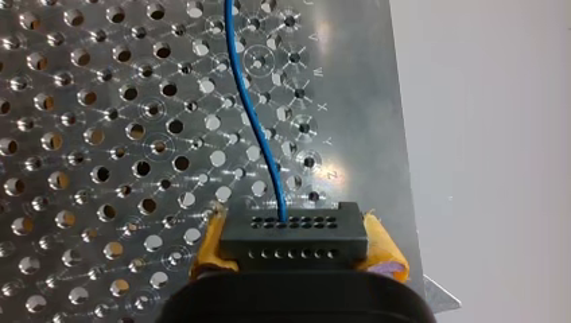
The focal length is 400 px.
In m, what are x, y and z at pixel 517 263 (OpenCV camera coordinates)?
(0.158, 0.062, 0.279)

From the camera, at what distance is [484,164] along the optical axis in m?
0.267

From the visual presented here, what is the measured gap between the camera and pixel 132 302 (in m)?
0.214

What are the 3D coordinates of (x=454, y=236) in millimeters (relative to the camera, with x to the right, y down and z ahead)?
(110, 42, 269)

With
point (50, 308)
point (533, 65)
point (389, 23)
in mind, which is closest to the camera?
point (50, 308)

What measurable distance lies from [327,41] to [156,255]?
152 mm

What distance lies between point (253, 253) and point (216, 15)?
16.1 cm

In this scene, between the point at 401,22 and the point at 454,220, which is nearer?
the point at 401,22

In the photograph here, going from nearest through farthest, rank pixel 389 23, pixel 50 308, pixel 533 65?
1. pixel 50 308
2. pixel 389 23
3. pixel 533 65

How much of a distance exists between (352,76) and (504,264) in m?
0.167

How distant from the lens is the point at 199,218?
0.722 feet

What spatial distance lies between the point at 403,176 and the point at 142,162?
0.492ft

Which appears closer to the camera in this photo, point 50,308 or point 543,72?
point 50,308

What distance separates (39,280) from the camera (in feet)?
0.672

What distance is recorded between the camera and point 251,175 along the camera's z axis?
0.740 ft

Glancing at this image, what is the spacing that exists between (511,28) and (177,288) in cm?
25.9

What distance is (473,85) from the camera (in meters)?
0.260

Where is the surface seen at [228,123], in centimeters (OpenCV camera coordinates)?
(-3.2, -2.7, 22.2)

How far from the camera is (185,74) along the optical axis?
0.217 meters

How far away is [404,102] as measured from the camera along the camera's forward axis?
251 millimetres

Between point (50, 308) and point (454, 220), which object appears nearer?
point (50, 308)

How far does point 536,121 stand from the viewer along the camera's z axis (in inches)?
10.65

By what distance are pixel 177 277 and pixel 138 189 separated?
5.2 centimetres
